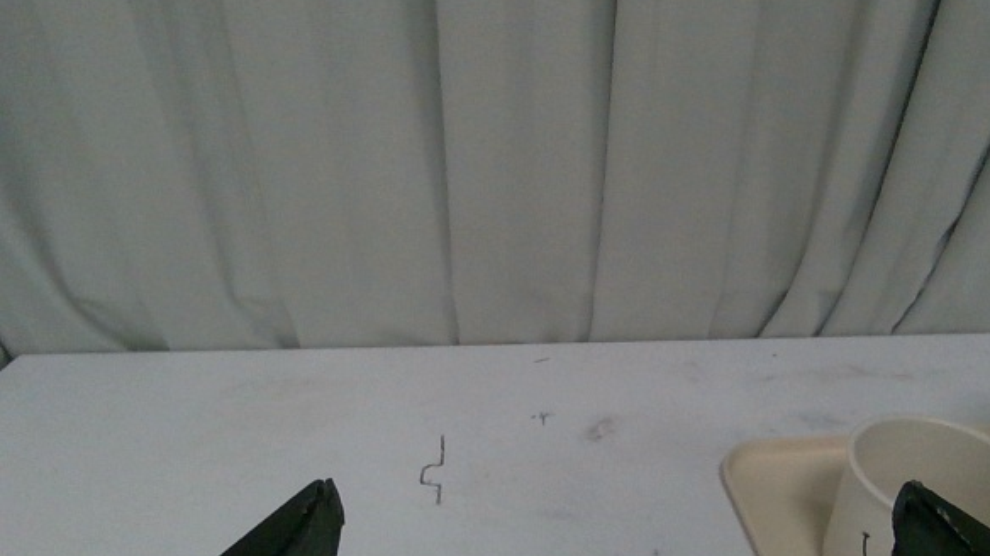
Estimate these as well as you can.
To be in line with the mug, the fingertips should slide 22.6 centimetres right.
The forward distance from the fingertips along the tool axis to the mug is 21.6 centimetres.
